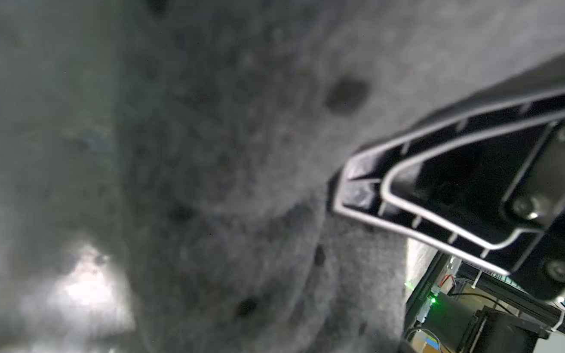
the point at (471,241) farther than the point at (56,294) by ... 0.040 m
camera range to the point at (72,311) ... 0.066 m
the point at (541,269) depth beyond the point at (12,325) ... 0.042 m
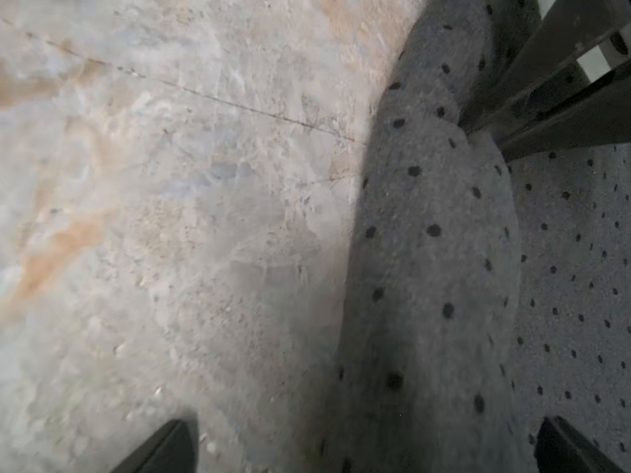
the point at (345,288) farther than the point at (179,381) by ... 0.030 m
camera range to the point at (528,309) ... 0.175 m
the point at (271,170) depth beyond the point at (12,326) ... 0.036 m
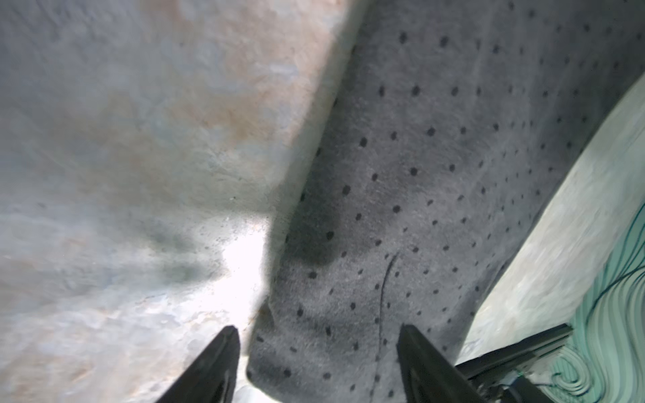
the point at (482,277) farther than the point at (94,315) by ... 0.110 m
camera range to the point at (102,230) ... 0.087 m
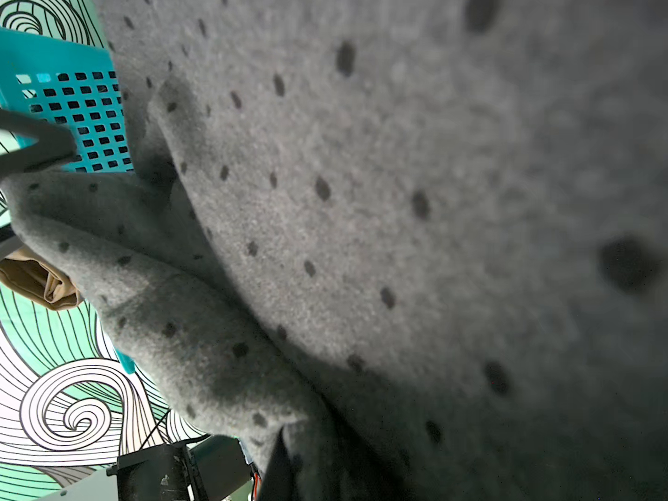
camera range to the point at (273,127) ... 0.065 m
